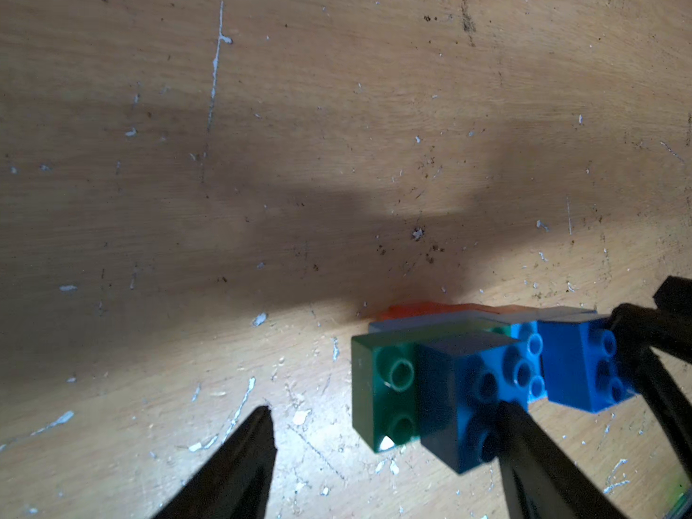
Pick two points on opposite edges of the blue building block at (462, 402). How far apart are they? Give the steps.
Real span ~ 3.2 cm
Edge pixels: (418, 405), (527, 399)
Apparent span = sqrt((527 - 418)**2 + (405 - 399)**2) = 109 px
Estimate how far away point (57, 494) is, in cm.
12.0
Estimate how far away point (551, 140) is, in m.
0.268
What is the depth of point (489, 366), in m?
0.085
